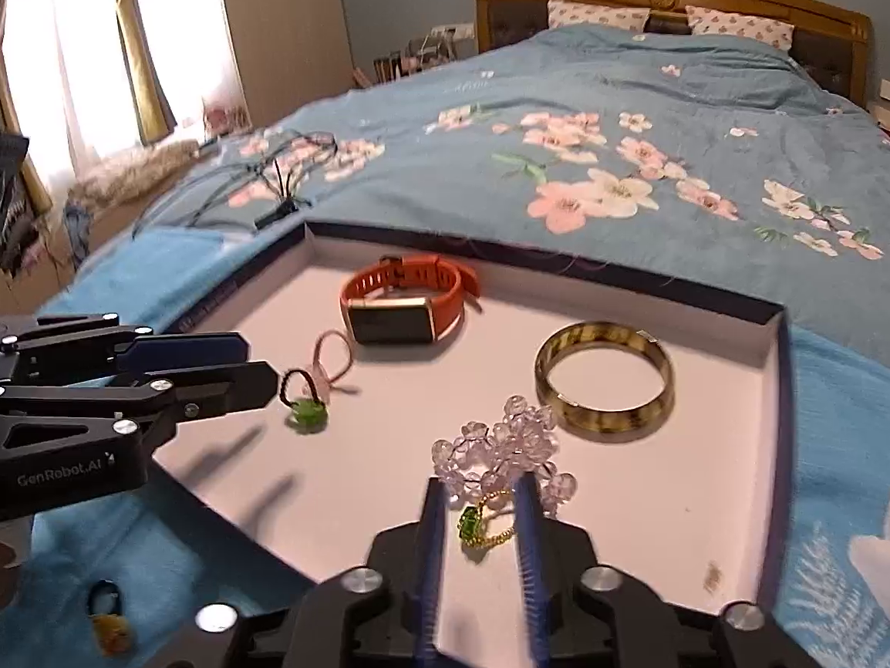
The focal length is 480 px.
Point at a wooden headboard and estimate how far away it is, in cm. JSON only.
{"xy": [511, 2], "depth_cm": 170.1}
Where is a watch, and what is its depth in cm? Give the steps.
Position in the image: (382, 319)
Edge pixels: (341, 302), (464, 297)
Size in pixels = √((464 - 341)² + (302 - 297)²) = 123 px
Physical size ≈ 6.2 cm
Depth = focal length · physical size / size in pixels = 480 · 6.2 / 123 = 24.2 cm
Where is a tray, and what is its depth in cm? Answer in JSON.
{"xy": [687, 507], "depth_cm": 15.8}
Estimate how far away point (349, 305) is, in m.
0.224
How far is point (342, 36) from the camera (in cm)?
223.8
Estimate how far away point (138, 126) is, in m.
1.736
